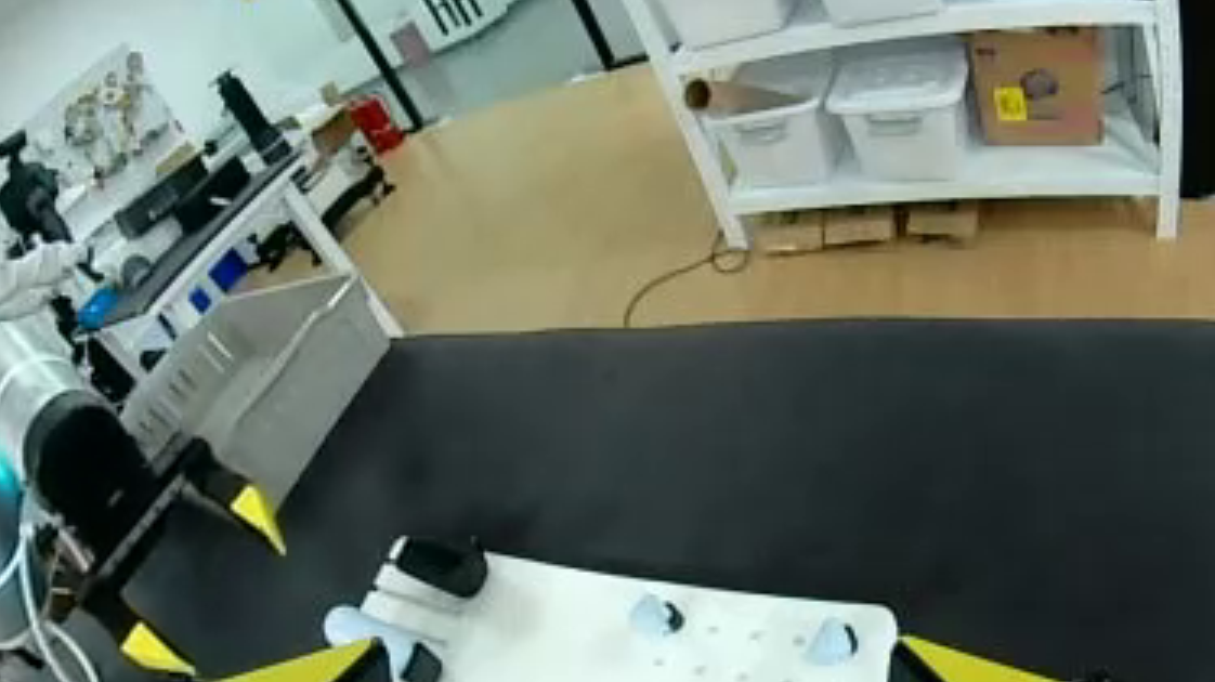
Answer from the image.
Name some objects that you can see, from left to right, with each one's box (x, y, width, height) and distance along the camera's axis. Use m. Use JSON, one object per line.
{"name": "white storage bin", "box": [705, 52, 140, 136], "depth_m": 1.547}
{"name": "white metal shelf", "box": [731, 114, 429, 104], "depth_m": 1.263}
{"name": "brown cardboard box", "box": [750, 211, 75, 46], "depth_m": 1.762}
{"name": "brown cardboard box", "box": [822, 205, 75, 42], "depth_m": 1.665}
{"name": "white storage bin", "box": [828, 39, 140, 143], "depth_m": 1.325}
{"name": "brown cardboard box", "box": [906, 201, 75, 43], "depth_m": 1.514}
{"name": "brown cardboard box", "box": [968, 26, 133, 120], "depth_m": 1.275}

